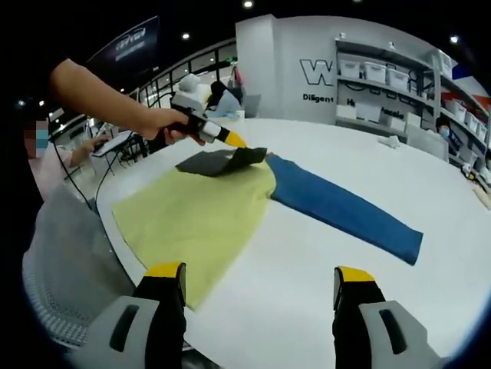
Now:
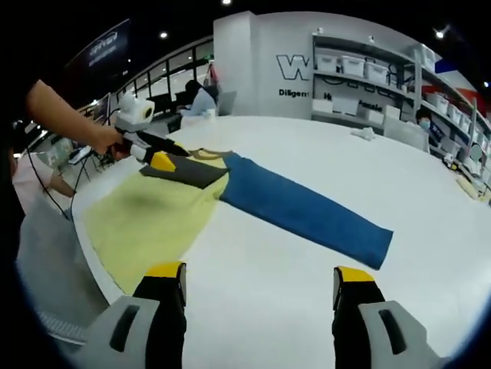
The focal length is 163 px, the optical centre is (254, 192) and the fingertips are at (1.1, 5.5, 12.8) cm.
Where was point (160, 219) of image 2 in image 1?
[205, 215]
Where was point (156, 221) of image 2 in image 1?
[203, 217]
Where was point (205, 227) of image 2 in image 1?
[259, 226]
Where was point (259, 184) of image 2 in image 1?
[307, 186]
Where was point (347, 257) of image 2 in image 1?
[390, 254]
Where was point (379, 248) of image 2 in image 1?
[413, 247]
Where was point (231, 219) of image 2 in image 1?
[286, 218]
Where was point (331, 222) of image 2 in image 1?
[374, 223]
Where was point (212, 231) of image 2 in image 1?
[268, 229]
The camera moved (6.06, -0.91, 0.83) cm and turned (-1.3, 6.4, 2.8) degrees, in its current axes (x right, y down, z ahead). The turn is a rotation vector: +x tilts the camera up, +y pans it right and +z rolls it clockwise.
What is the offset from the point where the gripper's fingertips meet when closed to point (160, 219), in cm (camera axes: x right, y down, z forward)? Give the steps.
In image 1: (205, 215)
Lens distortion: too large to triangulate
Depth by eye ≈ 25.7 cm
Right of the camera ≈ -17.0 cm
Down from the camera ≈ 4.9 cm
From the fingertips = (right, down, depth) - fingertips = (-17.0, 4.9, 25.7) - (1.1, 5.5, 12.8) = (-18.1, -0.6, 12.9) cm
Between the fingers? no
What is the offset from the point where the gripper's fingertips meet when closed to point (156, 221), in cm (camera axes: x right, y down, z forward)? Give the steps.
In image 1: (203, 217)
Lens distortion: too large to triangulate
Depth by eye ≈ 25.1 cm
Right of the camera ≈ -17.5 cm
Down from the camera ≈ 5.3 cm
From the fingertips = (right, down, depth) - fingertips = (-17.5, 5.3, 25.1) - (1.1, 5.5, 12.8) = (-18.6, -0.2, 12.3) cm
Between the fingers? no
